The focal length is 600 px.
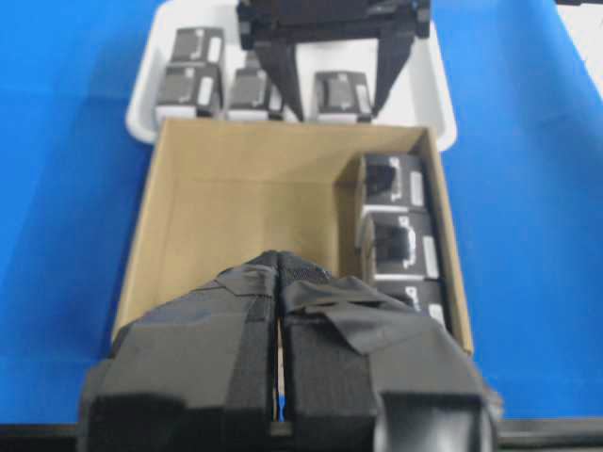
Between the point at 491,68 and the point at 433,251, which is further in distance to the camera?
the point at 491,68

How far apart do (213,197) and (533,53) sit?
0.399m

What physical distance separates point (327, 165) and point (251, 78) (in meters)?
0.102

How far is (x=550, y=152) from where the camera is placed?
57.5 centimetres

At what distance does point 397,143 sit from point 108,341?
277 mm

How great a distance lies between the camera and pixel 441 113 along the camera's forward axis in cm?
55.4

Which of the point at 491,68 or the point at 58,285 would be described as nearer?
the point at 58,285

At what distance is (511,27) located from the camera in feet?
2.270

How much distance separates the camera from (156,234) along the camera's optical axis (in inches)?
18.09

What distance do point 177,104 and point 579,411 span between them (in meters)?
0.388

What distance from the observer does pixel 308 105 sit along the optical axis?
23.44 inches

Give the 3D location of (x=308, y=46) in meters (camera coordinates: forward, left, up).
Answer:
(0.659, -0.020, 0.193)

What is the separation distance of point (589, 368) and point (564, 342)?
2.4 cm

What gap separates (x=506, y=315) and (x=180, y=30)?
388 mm

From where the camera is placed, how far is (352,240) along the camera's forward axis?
0.499 metres

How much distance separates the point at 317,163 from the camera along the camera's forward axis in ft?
1.704

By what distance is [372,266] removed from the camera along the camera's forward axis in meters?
0.424

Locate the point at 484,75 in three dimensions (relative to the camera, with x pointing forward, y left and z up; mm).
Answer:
(645, -209, 158)

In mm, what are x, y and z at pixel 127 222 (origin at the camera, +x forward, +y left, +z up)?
(501, 136, 0)

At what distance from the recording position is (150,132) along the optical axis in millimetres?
522
